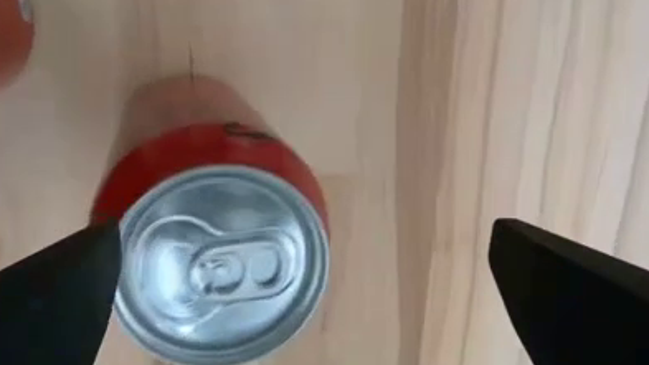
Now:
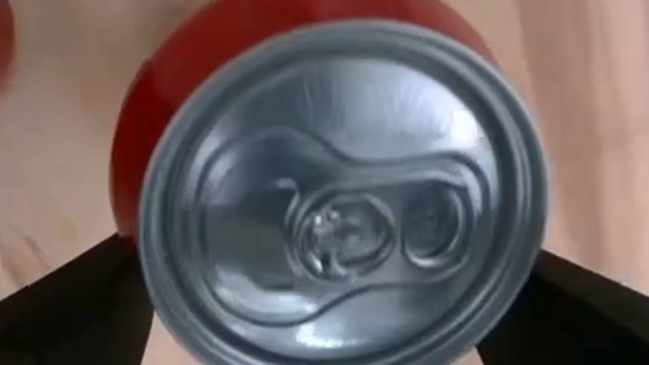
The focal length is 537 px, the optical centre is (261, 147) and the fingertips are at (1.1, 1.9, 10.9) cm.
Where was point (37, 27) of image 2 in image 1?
[50, 47]
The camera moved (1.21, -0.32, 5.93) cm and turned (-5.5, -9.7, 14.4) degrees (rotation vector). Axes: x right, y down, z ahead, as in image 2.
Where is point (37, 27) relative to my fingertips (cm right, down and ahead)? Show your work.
Same point in image 1: (50, 47)
Lens distortion: small
With the camera's turn undone = (50, 47) rotated by (5.5, 9.7, -14.4) degrees = (122, 43)
Disparity in x = 122 − 37 = 85 px
Pixels from centre = 122 − 261 = -139 px
Depth = (focal length × move right − pixels from centre × move ahead) ÷ disparity = (537 × 1.21 − (-139) × 5.93) ÷ 85 = (649.77 − (-824.27)) ÷ 85 = 1474.04 ÷ 85 = 17.3 cm
Right of the camera = (x − centre x) × depth ÷ focal length = (37 − 261) × 17.3 ÷ 537 = -7.2 cm
Down from the camera = (y − centre y) × depth ÷ focal length = (27 − 147) × 17.3 ÷ 537 = -3.9 cm
Offset = (right, down, depth) − fingertips = (-7.2, -3.9, 17.3) − (1.1, 1.9, 10.9) = (-8.3, -5.8, 6.4) cm
Would the fingertips close on that exact spot? no
